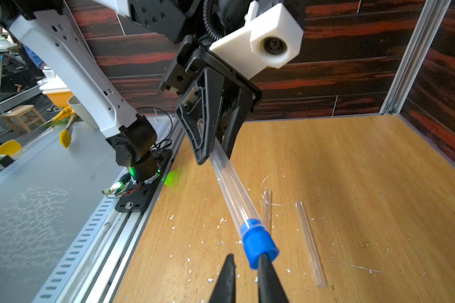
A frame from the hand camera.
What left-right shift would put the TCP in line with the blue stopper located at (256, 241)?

right 0.3 in

